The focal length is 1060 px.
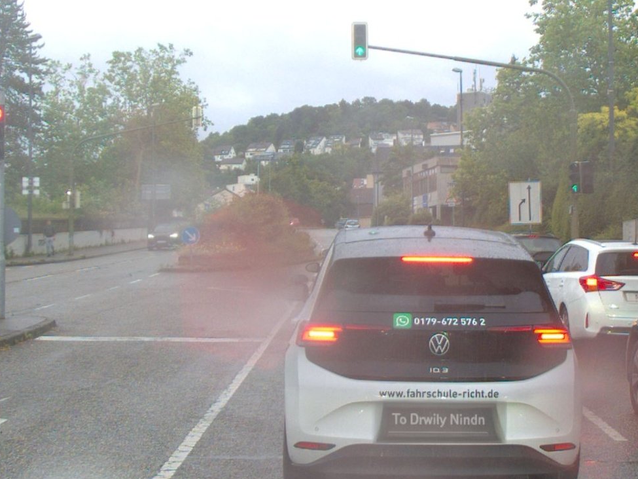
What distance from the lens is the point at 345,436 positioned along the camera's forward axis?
18.9ft

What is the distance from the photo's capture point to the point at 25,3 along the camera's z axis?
266 ft

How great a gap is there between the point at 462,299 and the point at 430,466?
2.89ft

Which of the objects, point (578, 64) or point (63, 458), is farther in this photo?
point (578, 64)

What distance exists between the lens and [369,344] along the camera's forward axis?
580 centimetres

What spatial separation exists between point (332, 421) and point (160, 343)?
9077mm

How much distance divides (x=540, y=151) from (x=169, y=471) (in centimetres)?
4054

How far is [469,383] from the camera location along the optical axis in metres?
5.72

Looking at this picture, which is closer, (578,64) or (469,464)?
(469,464)

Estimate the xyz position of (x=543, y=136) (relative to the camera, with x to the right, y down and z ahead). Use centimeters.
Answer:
(974, -426, 4530)

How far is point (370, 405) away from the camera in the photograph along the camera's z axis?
5691mm

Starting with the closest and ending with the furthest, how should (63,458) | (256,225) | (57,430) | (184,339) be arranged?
(63,458) → (57,430) → (184,339) → (256,225)

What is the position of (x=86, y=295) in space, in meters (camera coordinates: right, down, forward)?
(-5.41, 1.23, 25.00)

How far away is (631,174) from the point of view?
29.9 m

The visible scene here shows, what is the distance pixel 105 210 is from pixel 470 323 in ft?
223

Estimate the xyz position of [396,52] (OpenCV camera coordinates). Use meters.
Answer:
(2.15, -4.97, 29.33)

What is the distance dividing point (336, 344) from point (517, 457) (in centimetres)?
115

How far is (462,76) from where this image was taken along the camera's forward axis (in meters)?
63.6

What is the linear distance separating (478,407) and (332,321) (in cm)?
91

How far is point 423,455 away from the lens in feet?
18.6

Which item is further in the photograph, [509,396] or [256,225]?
[256,225]

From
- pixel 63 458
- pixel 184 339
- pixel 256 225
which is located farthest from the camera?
pixel 256 225

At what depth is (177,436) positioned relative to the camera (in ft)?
26.1
